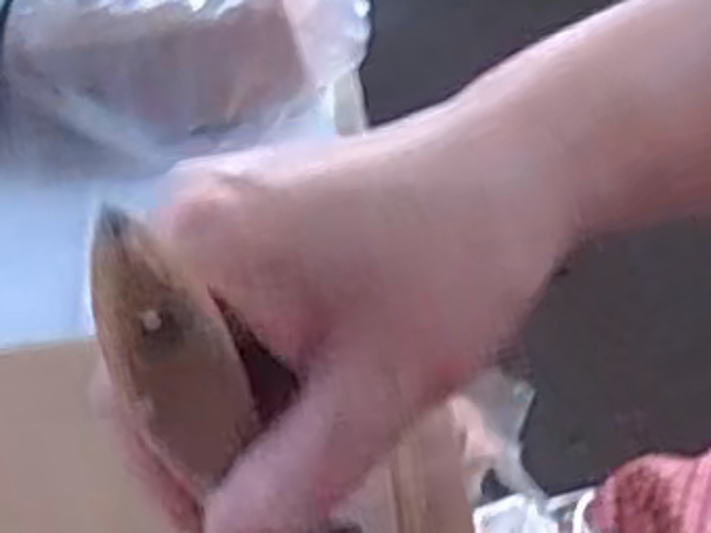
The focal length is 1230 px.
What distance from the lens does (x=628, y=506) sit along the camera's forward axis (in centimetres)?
47.4

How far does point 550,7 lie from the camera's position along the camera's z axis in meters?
1.827

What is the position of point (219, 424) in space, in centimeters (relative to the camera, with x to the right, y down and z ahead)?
(-2.7, 3.1, 25.4)

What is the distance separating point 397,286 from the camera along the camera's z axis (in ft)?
0.819

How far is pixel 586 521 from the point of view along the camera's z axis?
19.05 inches

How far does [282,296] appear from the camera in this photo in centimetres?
24.7

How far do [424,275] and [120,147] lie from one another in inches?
10.65

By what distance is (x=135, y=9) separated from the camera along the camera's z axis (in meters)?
0.468

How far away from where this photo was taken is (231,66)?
47.7 cm

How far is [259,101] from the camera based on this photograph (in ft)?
1.603

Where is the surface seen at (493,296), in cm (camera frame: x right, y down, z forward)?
(2.9, 0.6, 25.7)

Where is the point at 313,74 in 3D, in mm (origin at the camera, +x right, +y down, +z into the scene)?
(-16, -77, 489)

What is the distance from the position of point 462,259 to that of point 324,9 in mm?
246

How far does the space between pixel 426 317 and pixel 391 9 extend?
5.016 feet

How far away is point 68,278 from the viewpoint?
1.682 feet

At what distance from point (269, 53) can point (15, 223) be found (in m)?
0.124

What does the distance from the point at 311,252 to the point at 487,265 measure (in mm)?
37

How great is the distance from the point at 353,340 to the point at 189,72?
9.99 inches
